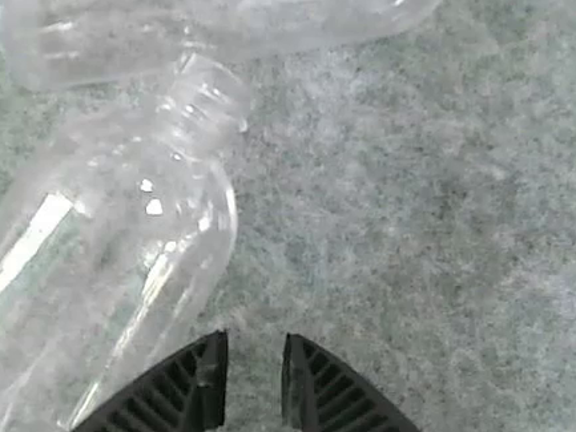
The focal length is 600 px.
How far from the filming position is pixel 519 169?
0.484ft

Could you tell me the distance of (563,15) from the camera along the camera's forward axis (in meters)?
0.154

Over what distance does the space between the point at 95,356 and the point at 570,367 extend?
111 millimetres

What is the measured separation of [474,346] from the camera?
14.0cm

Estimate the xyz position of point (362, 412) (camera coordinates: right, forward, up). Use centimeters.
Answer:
(1.3, 10.6, -3.5)

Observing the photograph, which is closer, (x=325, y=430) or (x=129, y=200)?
(x=325, y=430)

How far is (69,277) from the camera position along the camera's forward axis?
13.8cm

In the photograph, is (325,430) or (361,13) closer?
(325,430)

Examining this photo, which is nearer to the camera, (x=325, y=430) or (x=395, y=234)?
(x=325, y=430)

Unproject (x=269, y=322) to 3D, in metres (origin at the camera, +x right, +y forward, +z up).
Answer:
(-0.004, 0.137, -0.025)

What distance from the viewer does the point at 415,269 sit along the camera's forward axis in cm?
14.1

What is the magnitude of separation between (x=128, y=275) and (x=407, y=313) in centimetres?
6.6

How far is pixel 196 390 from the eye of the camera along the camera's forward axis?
11.1 cm

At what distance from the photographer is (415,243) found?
14.2 cm

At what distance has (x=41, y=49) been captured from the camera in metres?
0.146

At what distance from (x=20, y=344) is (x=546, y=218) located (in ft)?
0.416

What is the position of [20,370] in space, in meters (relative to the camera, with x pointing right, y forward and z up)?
(-0.060, 0.133, -0.035)

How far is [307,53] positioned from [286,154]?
0.083 feet

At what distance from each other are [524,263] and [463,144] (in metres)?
0.032

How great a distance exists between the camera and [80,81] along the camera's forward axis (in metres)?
0.147

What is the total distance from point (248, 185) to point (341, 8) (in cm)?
4.9
